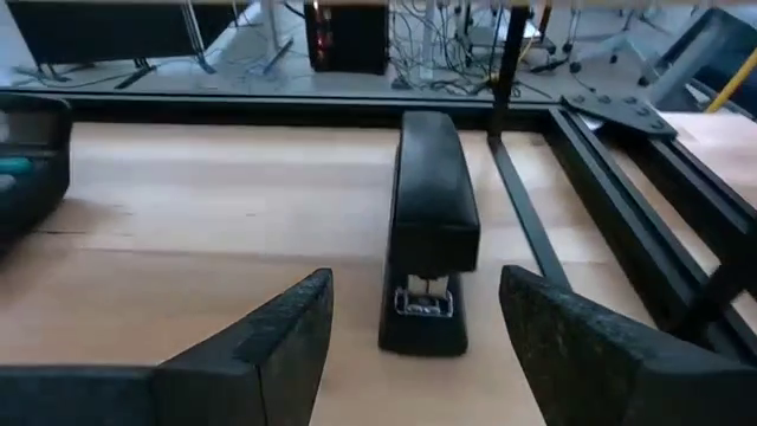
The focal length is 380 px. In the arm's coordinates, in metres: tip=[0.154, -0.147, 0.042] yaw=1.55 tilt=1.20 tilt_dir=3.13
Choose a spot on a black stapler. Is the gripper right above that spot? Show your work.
Black stapler: pixel (428, 231)
Spot straight below the gripper: (410, 380)
Gap right in the image ≈ 0.006 m
Gap up in the image ≈ 0.032 m
Image right, in the arm's axes = (cos(yaw), sin(yaw)) = (cos(1.55), sin(1.55)) = (0.021, 1.000)
Image up, in the arm's axes = (-sin(yaw), cos(yaw)) = (-1.000, 0.021)
Move = gap right × image right + gap up × image up = 0.006 × (0.021, 1.000) + 0.032 × (-1.000, 0.021) = (-0.032, 0.007) m
Target = tip + move = (0.154, -0.147) + (-0.032, 0.007) = (0.122, -0.140) m
Distance to move = √((-0.032)² + 0.007²) = 0.033 m
Lined up (within 0.02 m)? 0.033 ≥ 0.02, so no
